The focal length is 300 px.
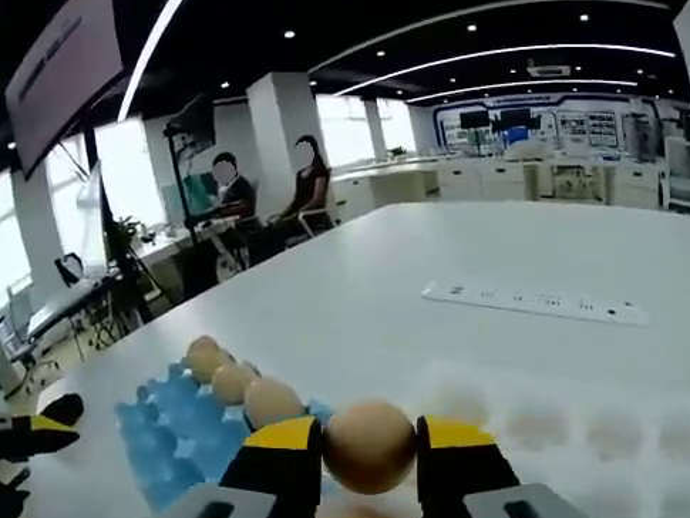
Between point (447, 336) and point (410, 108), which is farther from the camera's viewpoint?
point (410, 108)

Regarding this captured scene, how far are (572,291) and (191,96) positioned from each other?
523.4cm

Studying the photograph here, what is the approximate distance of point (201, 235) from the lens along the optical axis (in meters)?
1.90

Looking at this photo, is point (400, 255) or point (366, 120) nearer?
point (400, 255)

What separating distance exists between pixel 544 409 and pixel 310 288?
405 millimetres

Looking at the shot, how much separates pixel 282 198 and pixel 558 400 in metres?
4.58

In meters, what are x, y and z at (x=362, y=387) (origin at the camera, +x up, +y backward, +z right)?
(-0.114, -0.249, 0.014)

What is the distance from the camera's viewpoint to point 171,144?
1534 mm

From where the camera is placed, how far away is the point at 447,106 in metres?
6.37

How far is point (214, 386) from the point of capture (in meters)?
0.21

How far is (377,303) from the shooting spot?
0.40 metres

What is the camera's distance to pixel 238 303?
502 millimetres

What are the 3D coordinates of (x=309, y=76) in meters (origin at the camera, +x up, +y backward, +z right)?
(3.117, -4.424, -0.657)

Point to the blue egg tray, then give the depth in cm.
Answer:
[165,444], 17.4 cm

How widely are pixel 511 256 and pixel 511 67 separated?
21.860ft

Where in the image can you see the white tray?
[649,473]

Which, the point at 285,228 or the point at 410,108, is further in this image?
the point at 410,108

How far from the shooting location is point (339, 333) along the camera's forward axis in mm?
346

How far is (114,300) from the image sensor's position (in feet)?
5.87
